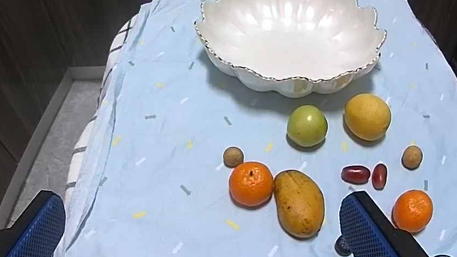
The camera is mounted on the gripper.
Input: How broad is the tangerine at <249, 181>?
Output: Best guess: 0.046 meters.
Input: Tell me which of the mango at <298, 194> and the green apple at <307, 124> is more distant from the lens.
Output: The farther one is the green apple.
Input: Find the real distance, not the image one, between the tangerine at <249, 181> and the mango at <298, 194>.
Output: Somewhere around 0.051 meters.
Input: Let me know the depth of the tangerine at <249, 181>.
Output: The depth is 0.328 meters.
